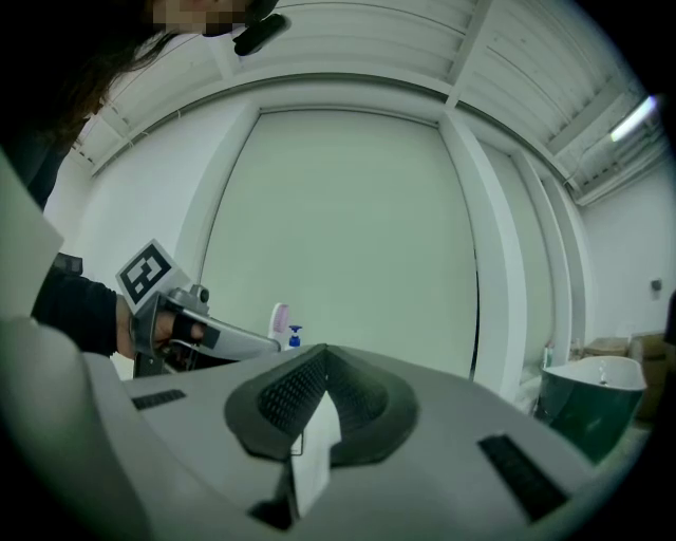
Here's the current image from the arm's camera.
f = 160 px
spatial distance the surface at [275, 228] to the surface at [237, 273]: 11 inches
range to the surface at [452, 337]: 26 inches
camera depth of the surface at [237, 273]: 27 inches
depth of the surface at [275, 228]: 29 inches
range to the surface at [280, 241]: 28 inches
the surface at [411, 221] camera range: 30 inches
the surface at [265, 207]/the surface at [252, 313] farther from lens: the surface at [265, 207]
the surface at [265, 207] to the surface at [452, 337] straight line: 46 inches
